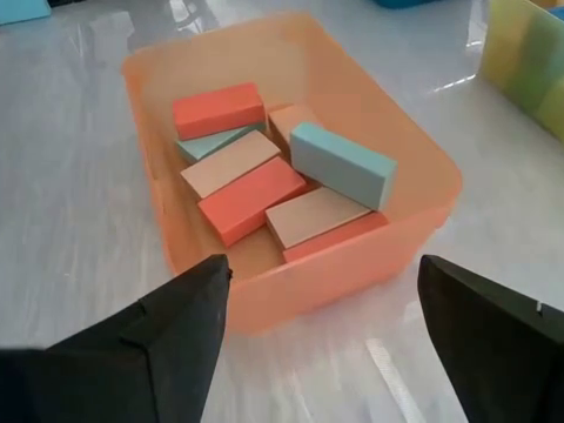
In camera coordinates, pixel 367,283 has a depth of 0.195 m.
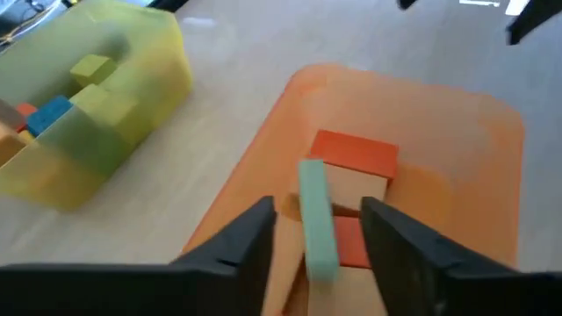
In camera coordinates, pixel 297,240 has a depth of 0.171 m.
